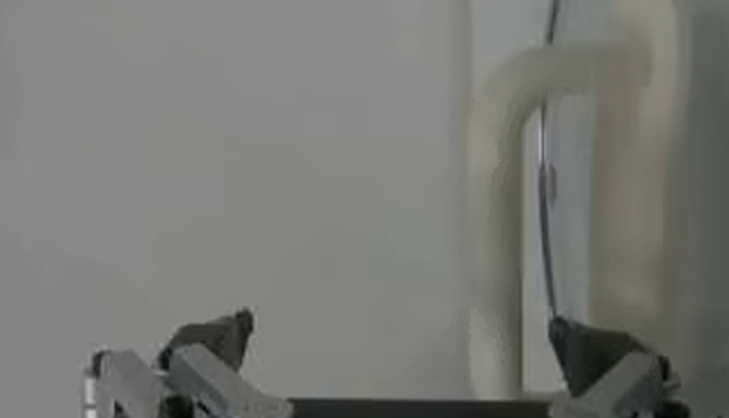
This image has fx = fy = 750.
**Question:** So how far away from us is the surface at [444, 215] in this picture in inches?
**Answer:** Approximately 20.0 inches.

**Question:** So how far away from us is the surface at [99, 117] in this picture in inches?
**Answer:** Approximately 18.9 inches.

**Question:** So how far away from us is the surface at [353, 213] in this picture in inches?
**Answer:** Approximately 19.9 inches.

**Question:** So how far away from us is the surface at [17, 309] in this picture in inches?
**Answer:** Approximately 20.3 inches.

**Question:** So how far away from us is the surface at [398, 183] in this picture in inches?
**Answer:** Approximately 19.7 inches.

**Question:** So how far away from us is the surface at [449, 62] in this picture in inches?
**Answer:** Approximately 18.8 inches.

